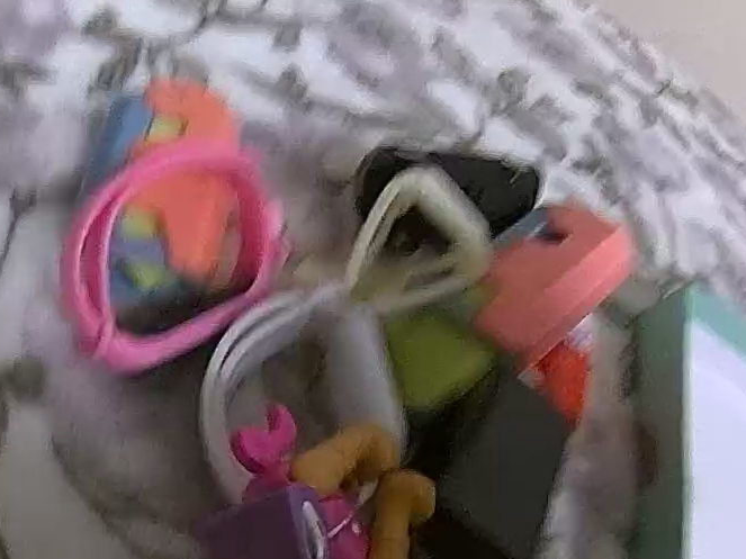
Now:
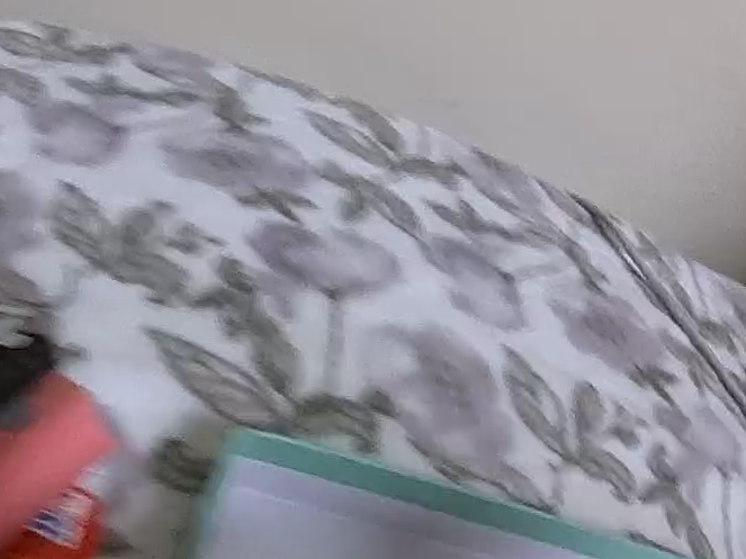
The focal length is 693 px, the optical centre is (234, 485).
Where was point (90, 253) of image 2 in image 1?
[484, 99]
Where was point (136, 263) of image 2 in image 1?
[521, 119]
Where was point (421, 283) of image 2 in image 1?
[703, 192]
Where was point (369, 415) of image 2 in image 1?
hidden
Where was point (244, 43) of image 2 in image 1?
out of view
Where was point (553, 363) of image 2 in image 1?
out of view
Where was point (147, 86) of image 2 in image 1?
out of view
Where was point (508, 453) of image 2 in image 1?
out of view
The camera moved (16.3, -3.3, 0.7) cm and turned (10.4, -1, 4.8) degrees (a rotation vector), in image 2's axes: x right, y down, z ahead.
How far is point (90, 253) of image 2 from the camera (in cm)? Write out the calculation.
Match in image 1: (484, 99)
Lens distortion: too large to triangulate
Estimated depth ≈ 27.2 cm
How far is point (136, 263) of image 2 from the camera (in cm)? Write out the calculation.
Match in image 1: (521, 119)
Lens distortion: too large to triangulate
Estimated depth ≈ 27.4 cm
